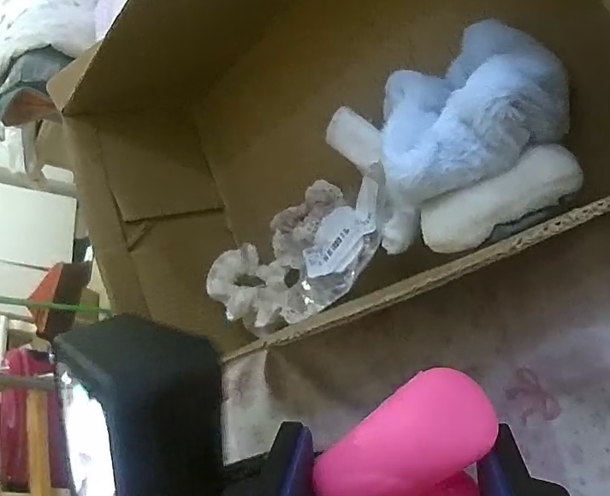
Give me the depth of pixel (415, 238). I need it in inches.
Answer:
It's 8.9 inches away.
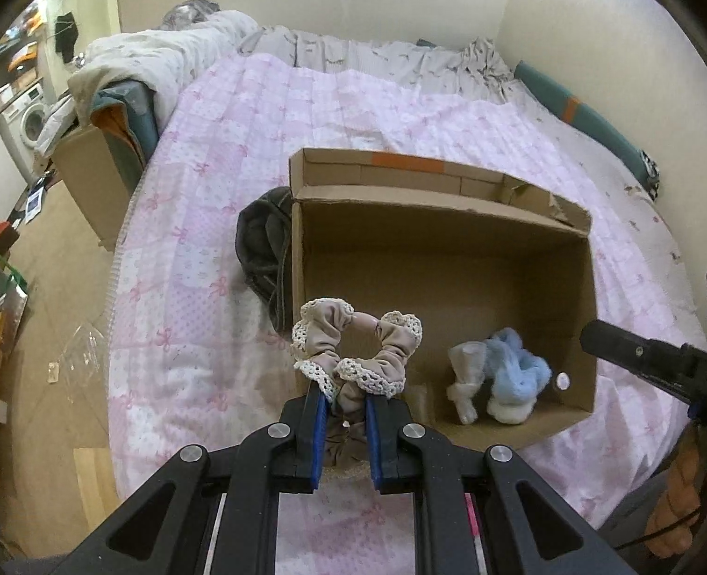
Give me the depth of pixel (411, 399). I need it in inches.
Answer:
It's 9.9 inches away.
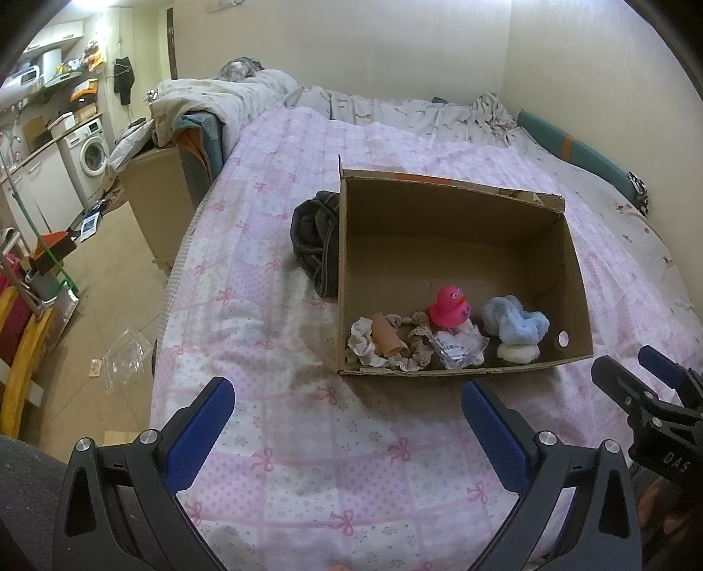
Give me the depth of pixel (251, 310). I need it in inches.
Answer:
It's 12.2 inches away.
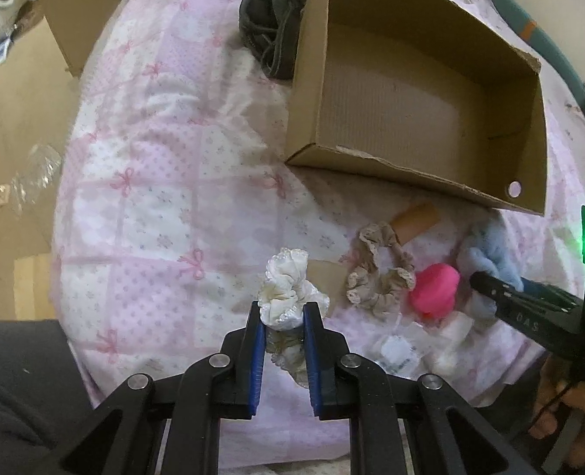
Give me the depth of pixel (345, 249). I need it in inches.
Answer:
It's 8.5 inches away.
